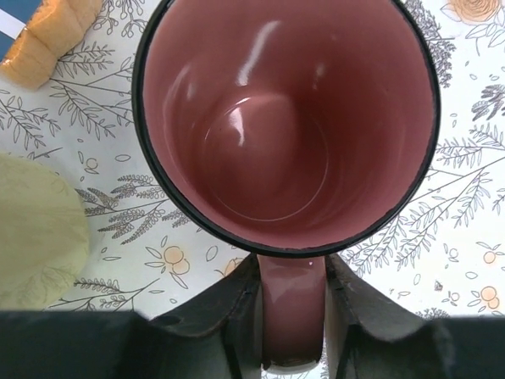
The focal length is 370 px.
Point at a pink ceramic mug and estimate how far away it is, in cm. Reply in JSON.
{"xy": [286, 106], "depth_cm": 15.2}
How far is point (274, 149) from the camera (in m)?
0.155
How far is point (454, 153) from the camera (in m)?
0.237
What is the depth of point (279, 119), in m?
0.153
